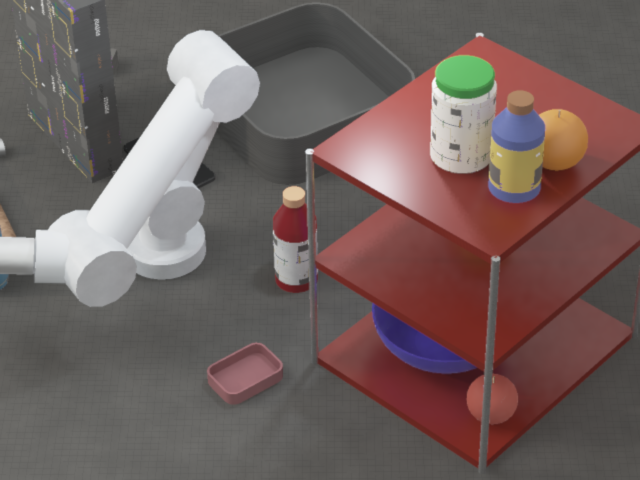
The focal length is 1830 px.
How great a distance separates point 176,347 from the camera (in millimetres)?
2491

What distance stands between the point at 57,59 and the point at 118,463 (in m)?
0.653

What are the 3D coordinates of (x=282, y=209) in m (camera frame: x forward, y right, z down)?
(2.498, -0.051, -0.042)

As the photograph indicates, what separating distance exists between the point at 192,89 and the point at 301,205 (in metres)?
0.216

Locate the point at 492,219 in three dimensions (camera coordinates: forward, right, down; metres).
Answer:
(2.125, 0.200, -0.024)

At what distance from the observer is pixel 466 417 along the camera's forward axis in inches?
93.24

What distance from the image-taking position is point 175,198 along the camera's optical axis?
8.240 ft

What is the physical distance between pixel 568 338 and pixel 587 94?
0.360m

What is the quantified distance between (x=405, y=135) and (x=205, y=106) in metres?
0.330

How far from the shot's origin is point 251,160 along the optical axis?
2766mm

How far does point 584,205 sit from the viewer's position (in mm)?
2410

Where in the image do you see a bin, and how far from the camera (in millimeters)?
[306,85], 2924 millimeters

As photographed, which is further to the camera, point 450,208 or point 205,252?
point 205,252

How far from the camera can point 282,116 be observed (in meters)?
2.865

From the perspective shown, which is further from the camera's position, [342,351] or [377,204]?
[377,204]

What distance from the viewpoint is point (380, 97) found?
2.898 metres

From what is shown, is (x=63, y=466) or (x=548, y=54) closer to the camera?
(x=63, y=466)

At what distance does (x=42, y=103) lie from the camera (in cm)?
280.2
